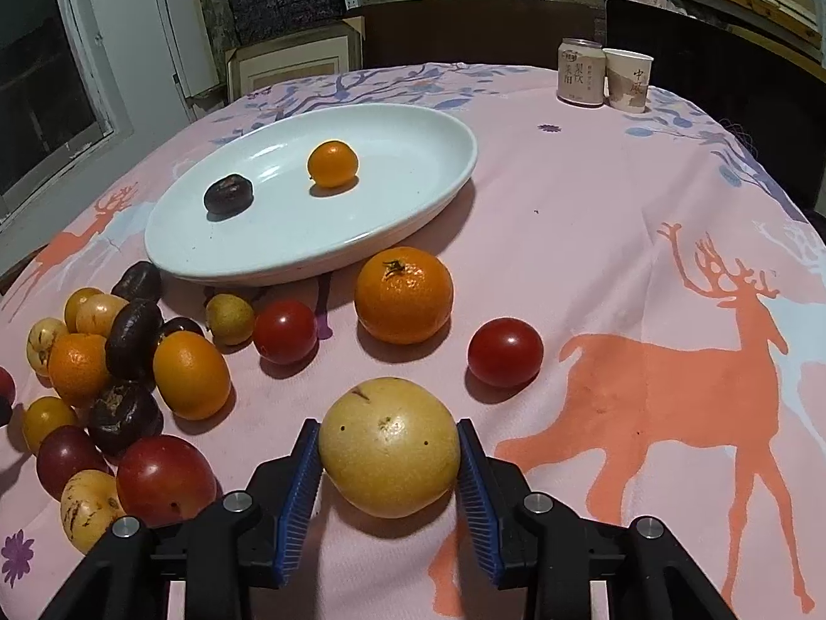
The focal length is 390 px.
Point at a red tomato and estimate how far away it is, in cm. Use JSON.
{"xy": [507, 347], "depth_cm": 14.4}
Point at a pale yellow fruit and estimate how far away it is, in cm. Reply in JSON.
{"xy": [388, 449], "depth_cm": 10.4}
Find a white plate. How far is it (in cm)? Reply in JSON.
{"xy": [417, 154], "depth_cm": 29.6}
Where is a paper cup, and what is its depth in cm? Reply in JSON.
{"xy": [629, 70], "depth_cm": 33.8}
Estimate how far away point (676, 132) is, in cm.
32.3
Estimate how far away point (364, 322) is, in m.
0.172
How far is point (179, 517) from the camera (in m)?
0.114
